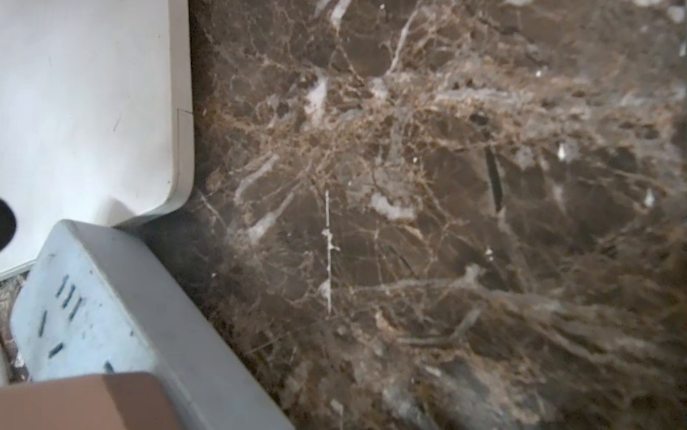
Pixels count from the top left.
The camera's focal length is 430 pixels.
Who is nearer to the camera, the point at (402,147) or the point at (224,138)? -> The point at (402,147).
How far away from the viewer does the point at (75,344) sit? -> Roughly 15.9cm.
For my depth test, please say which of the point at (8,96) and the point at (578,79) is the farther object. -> The point at (8,96).
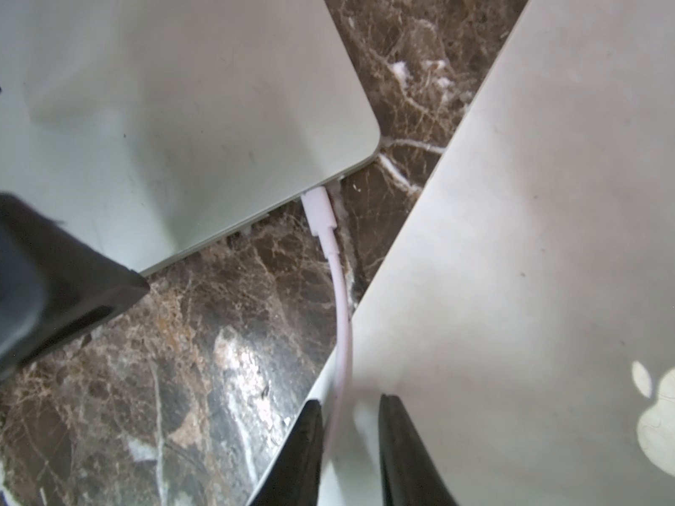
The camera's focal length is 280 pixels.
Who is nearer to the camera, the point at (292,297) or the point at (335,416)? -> The point at (335,416).
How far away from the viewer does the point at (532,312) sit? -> Roughly 9.1cm.
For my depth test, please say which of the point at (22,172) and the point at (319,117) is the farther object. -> The point at (22,172).
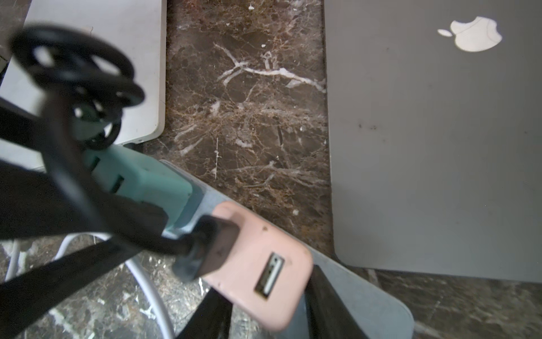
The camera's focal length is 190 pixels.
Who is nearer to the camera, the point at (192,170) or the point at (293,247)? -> The point at (293,247).
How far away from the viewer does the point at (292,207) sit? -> Roughly 13.8cm.
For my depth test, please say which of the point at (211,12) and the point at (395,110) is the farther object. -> The point at (211,12).
